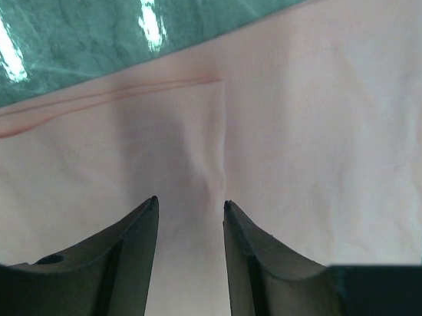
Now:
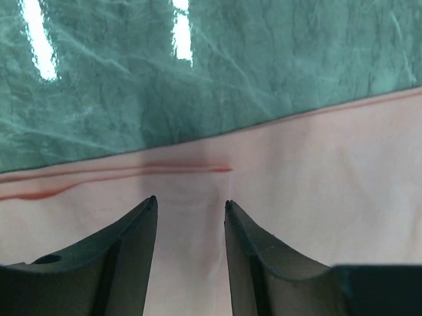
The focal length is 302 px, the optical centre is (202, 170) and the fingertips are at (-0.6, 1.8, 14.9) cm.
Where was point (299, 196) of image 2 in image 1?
[298, 106]
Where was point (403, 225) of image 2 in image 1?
[409, 128]
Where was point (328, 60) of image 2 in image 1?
out of view
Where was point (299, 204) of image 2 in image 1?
[299, 115]
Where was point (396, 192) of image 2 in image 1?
[398, 91]
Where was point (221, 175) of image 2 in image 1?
[211, 89]
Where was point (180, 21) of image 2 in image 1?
out of view
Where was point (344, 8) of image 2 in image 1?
out of view
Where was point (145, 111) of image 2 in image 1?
[115, 22]
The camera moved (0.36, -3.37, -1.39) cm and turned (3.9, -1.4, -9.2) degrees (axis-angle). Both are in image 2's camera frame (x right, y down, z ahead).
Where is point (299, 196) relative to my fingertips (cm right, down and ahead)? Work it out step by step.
Same point in image 1: (298, 106)
Lens distortion: small
Corrected for the turn = (298, 106) rotated by (-3.9, 1.4, 9.2) degrees = (313, 143)
Parallax in y = 143 - 196 = -53 px
Pixels from centre = 143 - 170 = -27 px
Depth = (focal length * move down - pixels from centre * move ahead) / parallax = (302 * (-3.37) - (-27) * (-1.39)) / (-53) = (-1017.74 - 37.53) / (-53) = -1055.27 / (-53) = 19.9 cm
Right of the camera = (x - centre x) * depth / focal length = (299 - 202) * 19.9 / 302 = 6.4 cm
Down from the camera = (y - centre y) * depth / focal length = (196 - 170) * 19.9 / 302 = 1.7 cm
From the fingertips = (right, down, depth) - fingertips = (6.4, 1.7, 19.9) - (-0.6, 1.8, 14.9) = (7.0, -0.1, 5.0) cm
Is that point where the fingertips would close? no
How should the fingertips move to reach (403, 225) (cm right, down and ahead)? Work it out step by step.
Same point in image 1: (409, 128)
Lens distortion: small
Corrected for the turn = (409, 128) rotated by (-3.9, 1.4, 9.2) degrees = (422, 183)
Parallax in y = 183 - 225 = -42 px
Pixels from centre = 183 - 170 = 13 px
Depth = (focal length * move down - pixels from centre * move ahead) / parallax = (302 * (-3.37) - 13 * (-1.39)) / (-42) = (-1017.74 - (-18.07)) / (-42) = -999.67 / (-42) = 23.8 cm
Right of the camera: about 16.2 cm
Down from the camera: about 4.4 cm
From the fingertips = (right, down, depth) - fingertips = (16.2, 4.4, 23.8) - (-0.6, 1.8, 14.9) = (16.8, 2.6, 8.9) cm
Is that point where the fingertips would close? no
